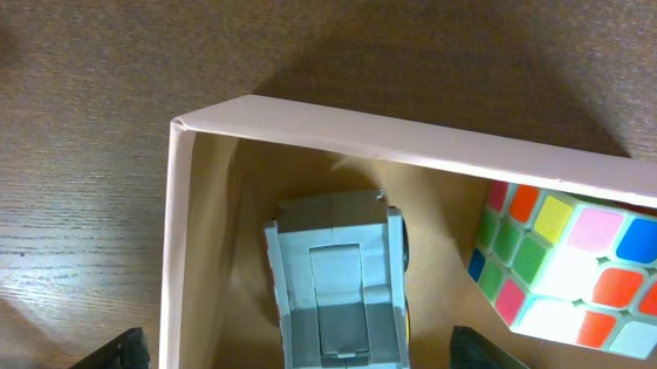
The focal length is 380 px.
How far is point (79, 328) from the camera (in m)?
0.23
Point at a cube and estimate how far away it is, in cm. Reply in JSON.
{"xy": [622, 279], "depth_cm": 13.8}
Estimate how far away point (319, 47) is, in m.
0.17
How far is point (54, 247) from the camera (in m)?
0.22
